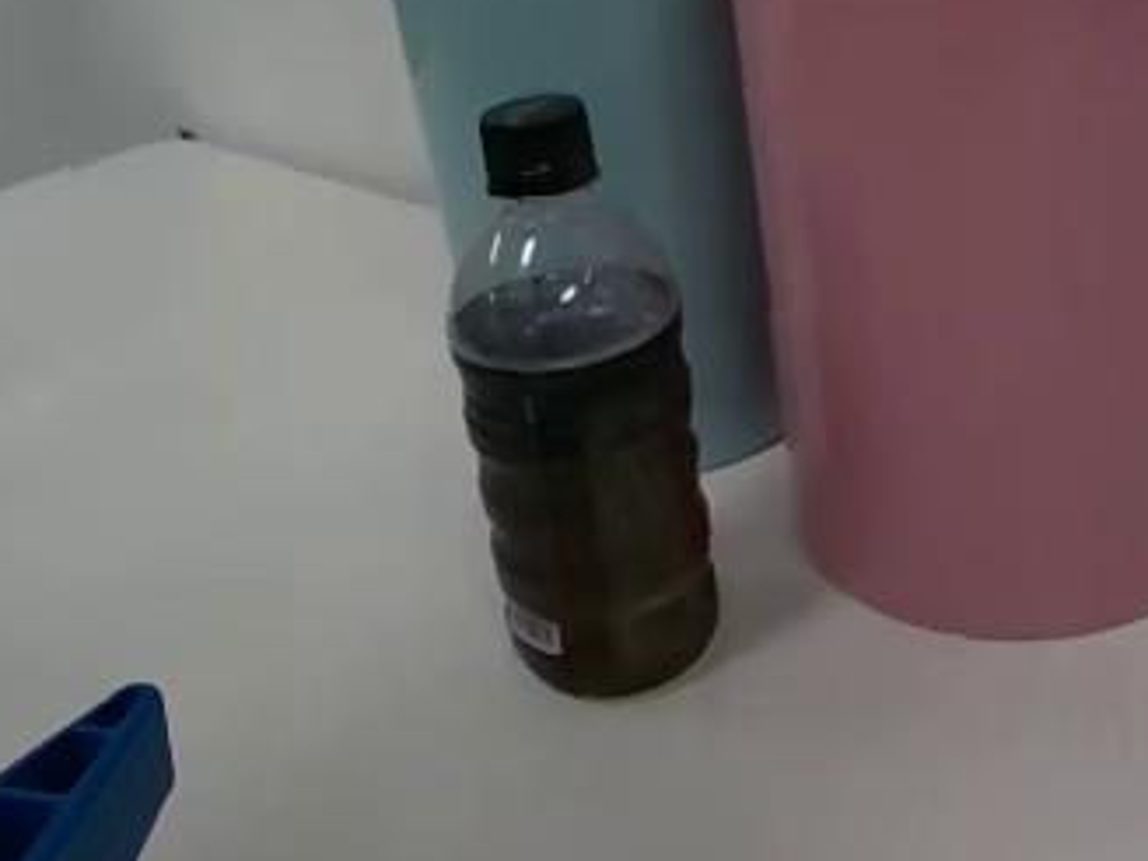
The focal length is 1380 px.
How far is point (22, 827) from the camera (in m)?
0.121
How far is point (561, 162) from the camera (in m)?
0.379
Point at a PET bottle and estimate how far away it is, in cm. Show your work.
Position in the image: (582, 418)
Edge pixels: (522, 99), (635, 693)
Apparent size = sqrt((635 - 522)^2 + (693 - 99)^2) = 605 px
Physical size: about 18.5 cm
Distance = focal length * physical size / apparent size = 1380 * 18.5 / 605 = 42.2 cm
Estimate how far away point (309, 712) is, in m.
0.442
